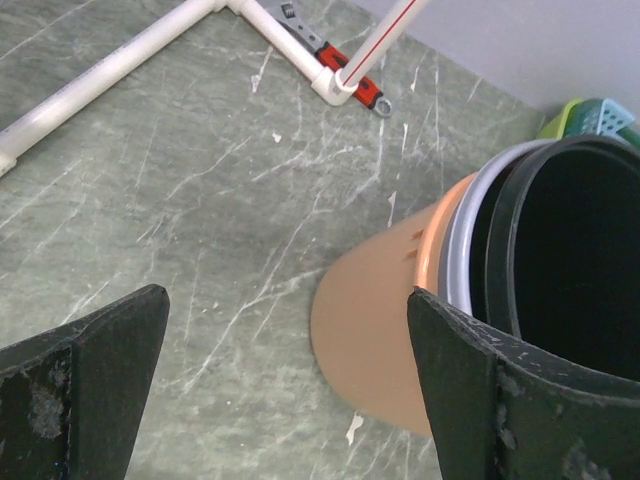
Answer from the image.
> How far does the hand need to go straight ahead to be even with the orange container @ (358, 315)? (Unit: inches) A rough figure will do. Answer in JSON.
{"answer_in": 4}
> How far does the hand need to go straight ahead to be even with the black container @ (605, 285)? (Unit: inches) A rough figure will do. Answer in JSON.
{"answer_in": 4}
> From the wrist camera, does the black container @ (605, 285) show up left or right of the gripper? Answer in JSON.
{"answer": "right"}
> Looking down from my wrist, is the orange container @ (358, 315) off to my left? Answer in JSON.
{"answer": false}
